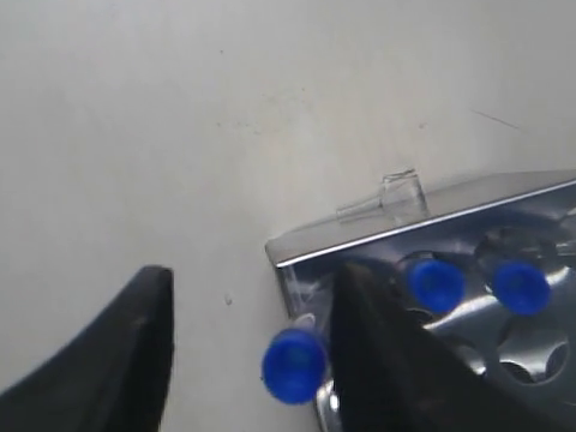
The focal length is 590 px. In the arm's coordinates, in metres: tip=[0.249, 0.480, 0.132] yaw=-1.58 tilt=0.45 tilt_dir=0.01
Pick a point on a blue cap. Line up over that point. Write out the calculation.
Blue cap: at (519, 286)
Spot straight below the gripper: (252, 252)
Gap right in the image ≈ 0.066 m
Gap up in the image ≈ 0.002 m
Image right, in the arm's axes = (cos(yaw), sin(yaw)) = (cos(-1.58), sin(-1.58)) = (-0.009, -1.000)
Image up, in the arm's axes = (-sin(yaw), cos(yaw)) = (1.000, -0.009)
Move = gap right × image right + gap up × image up = 0.066 × (-0.009, -1.000) + 0.002 × (1.000, -0.009) = (0.001, -0.066) m
Target = tip + move = (0.249, 0.480) + (0.001, -0.066) = (0.250, 0.414) m
Length of the move = √(0.001² + (-0.066)²) = 0.066 m
Lined up before moving (within 0.02 m)? 0.066 ≥ 0.02, so no
